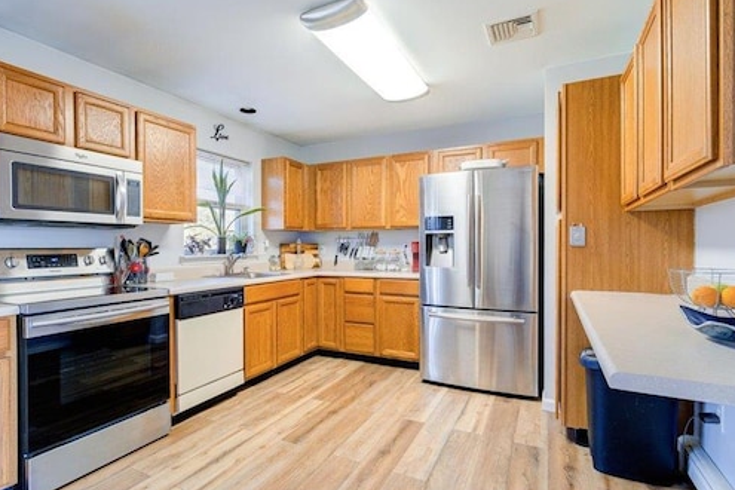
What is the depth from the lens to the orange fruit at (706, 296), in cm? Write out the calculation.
Opposite edges: (690, 296), (719, 296)
Real span parallel to the image plane: about 9.7 cm
Span in the image = 719 - 690 = 29 px
Focal length: about 400 px
Distance from the camera = focal length * real span / span in the image = 400 * 9.7 / 29 = 133.8 cm
